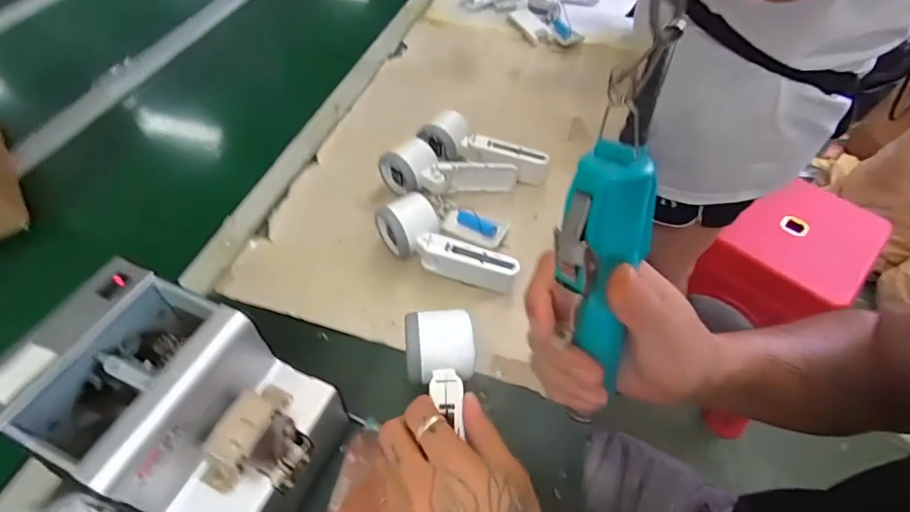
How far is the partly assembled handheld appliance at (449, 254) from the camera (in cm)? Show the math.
Opposite edges: (382, 206), (508, 293)
Actual span ≈ 16.4 cm
Apparent span = √((508 - 382)² + (293 - 206)²) = 153 px
Focal length ≈ 470 px
Distance from the camera = focal length · actual span / apparent span = 470 · 16.4 / 153 = 50.4 cm
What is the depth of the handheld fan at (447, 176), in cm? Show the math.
Opposite edges: (379, 171), (516, 167)
Actual span ≈ 16.7 cm
Apparent span = √((516 - 379)² + (171 - 167)²) = 137 px
Distance from the camera = focal length · actual span / apparent span = 470 · 16.7 / 137 = 57.3 cm
